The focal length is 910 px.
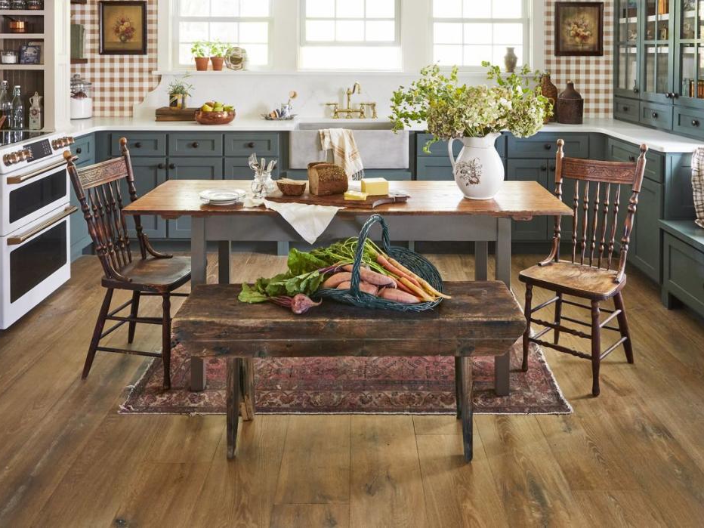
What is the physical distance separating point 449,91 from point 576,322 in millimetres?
1153

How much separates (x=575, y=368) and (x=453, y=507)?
4.91 ft

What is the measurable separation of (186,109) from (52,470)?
4.23 metres

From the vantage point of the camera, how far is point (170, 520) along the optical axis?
8.50 ft

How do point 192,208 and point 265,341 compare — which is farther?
point 192,208

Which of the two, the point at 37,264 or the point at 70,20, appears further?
the point at 70,20

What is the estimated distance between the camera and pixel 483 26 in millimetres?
7055

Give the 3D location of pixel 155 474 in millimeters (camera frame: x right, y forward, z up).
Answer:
(-619, 2887, -665)

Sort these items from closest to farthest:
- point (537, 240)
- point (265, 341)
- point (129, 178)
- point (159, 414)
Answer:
point (265, 341) < point (159, 414) < point (129, 178) < point (537, 240)

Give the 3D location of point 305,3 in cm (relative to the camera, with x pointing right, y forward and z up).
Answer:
(-35, 698, 199)

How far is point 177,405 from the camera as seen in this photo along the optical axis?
138 inches

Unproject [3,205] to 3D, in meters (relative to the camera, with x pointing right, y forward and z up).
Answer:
(-1.63, 4.29, 0.28)

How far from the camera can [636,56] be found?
633cm

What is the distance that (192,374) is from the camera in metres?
3.66

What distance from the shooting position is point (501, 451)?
10.1 ft

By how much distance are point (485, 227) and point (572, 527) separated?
132 cm

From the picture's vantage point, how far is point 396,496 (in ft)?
9.02

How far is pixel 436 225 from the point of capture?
351 centimetres

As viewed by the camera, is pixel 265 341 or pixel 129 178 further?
pixel 129 178

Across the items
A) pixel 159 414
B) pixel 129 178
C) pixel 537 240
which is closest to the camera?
pixel 159 414

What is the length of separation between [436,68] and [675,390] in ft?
5.53

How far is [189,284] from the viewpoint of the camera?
5.59 metres

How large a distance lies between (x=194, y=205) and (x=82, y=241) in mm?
2615
